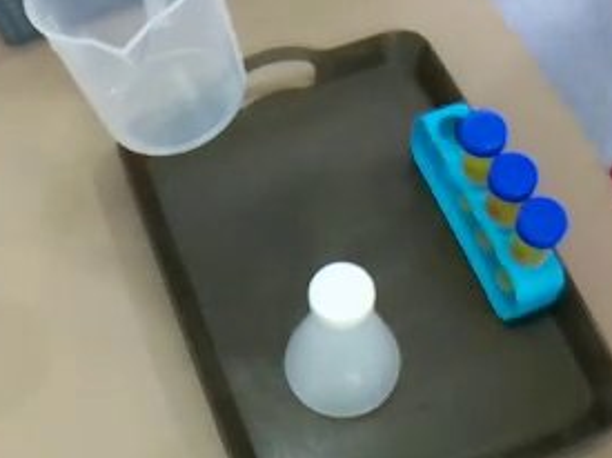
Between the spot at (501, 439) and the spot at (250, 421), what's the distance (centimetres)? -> Approximately 18.5 centimeters.
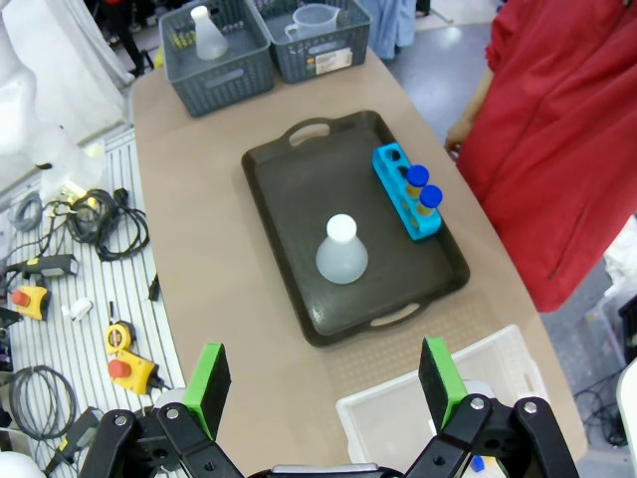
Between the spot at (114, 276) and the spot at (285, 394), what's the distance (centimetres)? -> Approximately 51.9 centimeters.
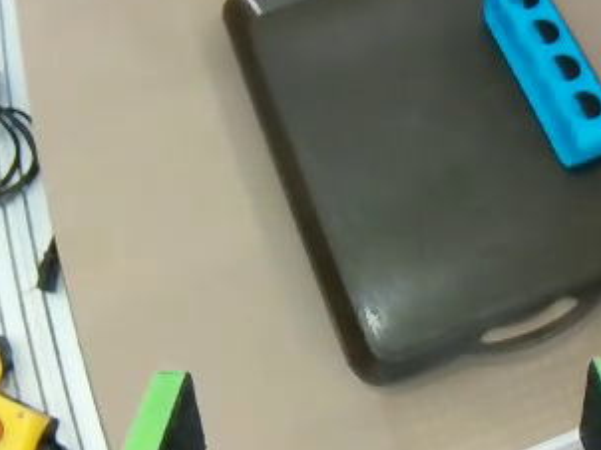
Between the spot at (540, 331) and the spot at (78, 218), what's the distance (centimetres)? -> Approximately 41.5 centimeters.
